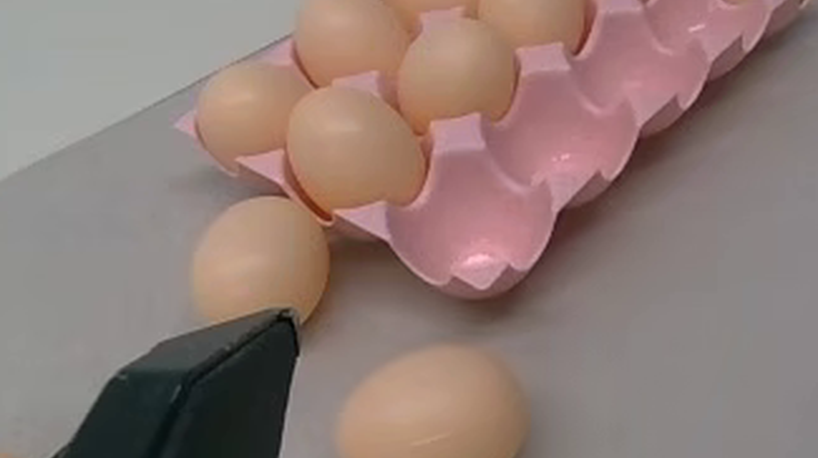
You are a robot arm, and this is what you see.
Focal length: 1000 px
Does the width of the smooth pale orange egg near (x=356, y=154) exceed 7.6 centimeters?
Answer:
no
